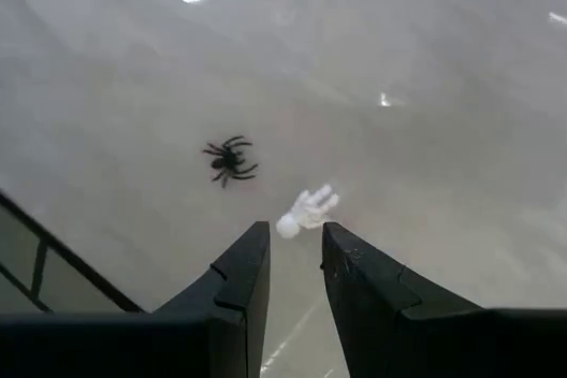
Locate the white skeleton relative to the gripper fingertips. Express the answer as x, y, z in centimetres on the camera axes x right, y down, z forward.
(0.8, -0.3, 7.1)
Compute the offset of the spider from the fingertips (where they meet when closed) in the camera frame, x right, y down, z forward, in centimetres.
(-3.4, -3.1, 8.4)
